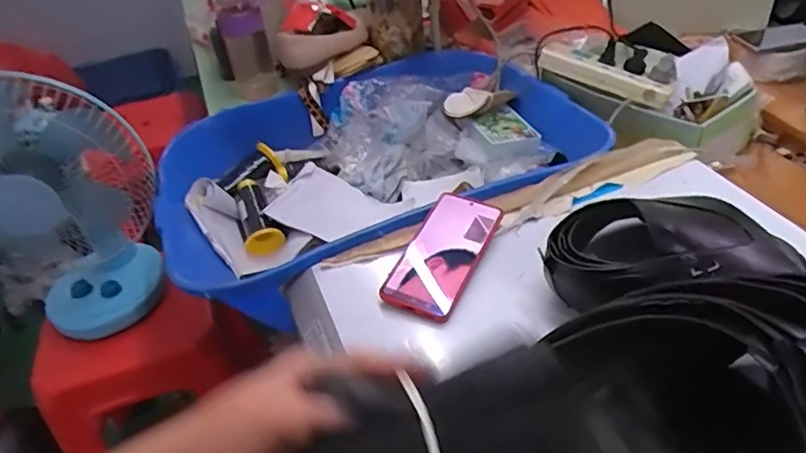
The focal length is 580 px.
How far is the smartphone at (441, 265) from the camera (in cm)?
64.1
